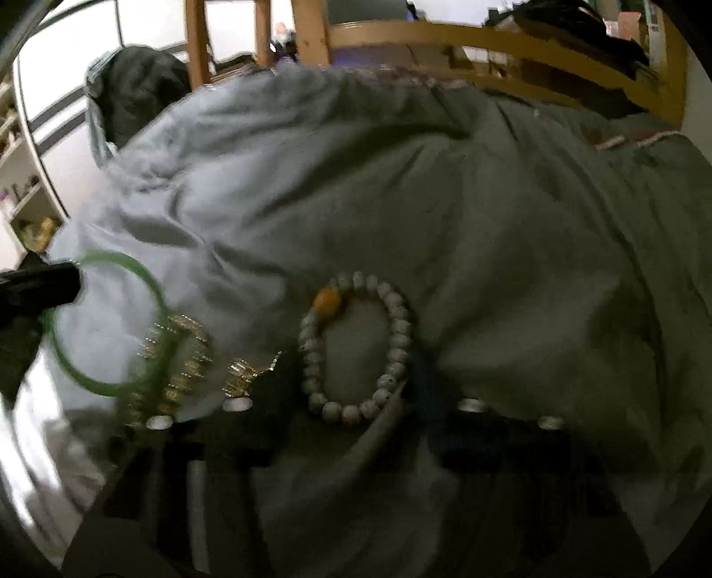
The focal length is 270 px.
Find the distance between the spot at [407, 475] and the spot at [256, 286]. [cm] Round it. The distance is about 12 cm.
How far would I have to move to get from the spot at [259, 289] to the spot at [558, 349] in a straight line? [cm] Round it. I get 14 cm.
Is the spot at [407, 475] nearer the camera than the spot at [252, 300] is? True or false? true
